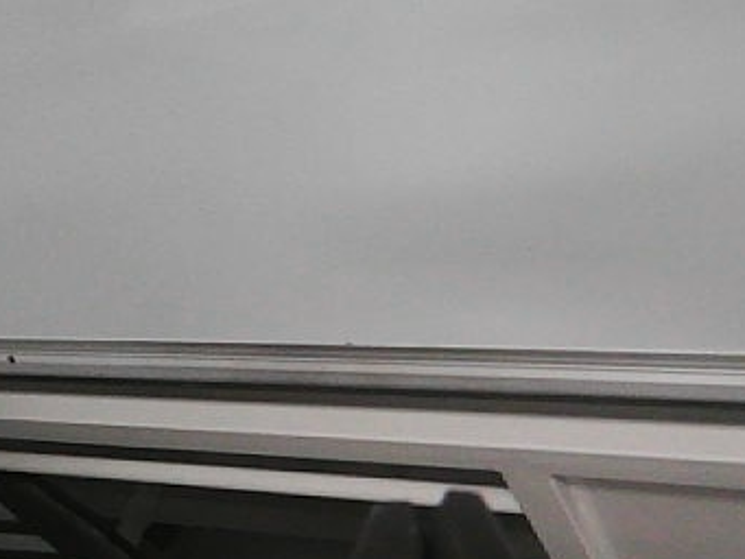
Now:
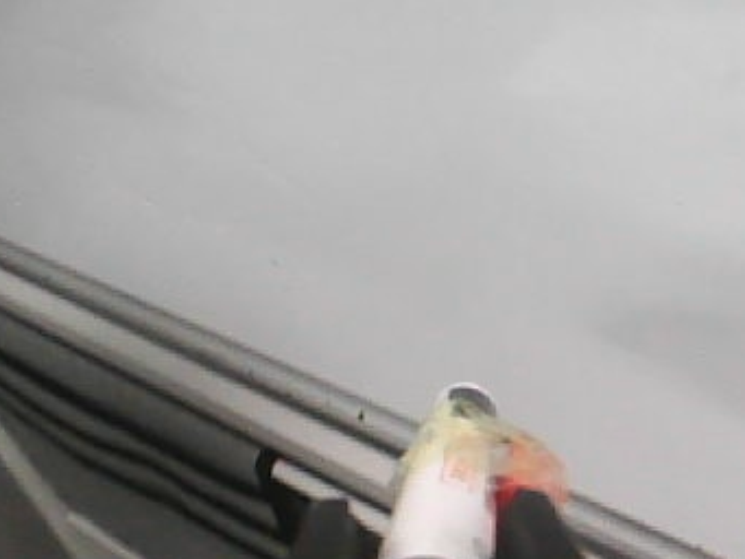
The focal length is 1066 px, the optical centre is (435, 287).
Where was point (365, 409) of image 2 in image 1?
[16, 350]
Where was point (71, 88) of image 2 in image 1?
out of view
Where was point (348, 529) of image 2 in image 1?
on the gripper
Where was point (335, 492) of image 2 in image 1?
[48, 456]
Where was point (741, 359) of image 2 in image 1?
[265, 132]
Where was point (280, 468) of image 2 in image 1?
out of view
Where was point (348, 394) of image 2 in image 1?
out of view
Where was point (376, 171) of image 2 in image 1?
out of view
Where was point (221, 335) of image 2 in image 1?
out of view
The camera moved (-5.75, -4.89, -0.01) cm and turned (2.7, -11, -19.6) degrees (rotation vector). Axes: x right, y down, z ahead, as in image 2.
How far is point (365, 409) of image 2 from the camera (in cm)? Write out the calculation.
Match in image 1: (16, 350)
Lens distortion: small
Corrected for the turn = (16, 350) rotated by (-2.7, 11, 19.6) degrees = (229, 292)
Disparity in x = 229 - 365 = -136 px
Pixels from centre = 229 - 435 = -206 px
Depth = (focal length * move right - pixels from centre * move ahead) / disparity = (1066 * (-5.75) - (-206) * (-0.01)) / (-136) = (-6129.5 - 2.06) / (-136) = -6131.56 / (-136) = 45.1 cm
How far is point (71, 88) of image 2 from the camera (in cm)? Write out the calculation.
Match in image 1: out of view, so can't triangulate
Estimated depth: about 41.9 cm
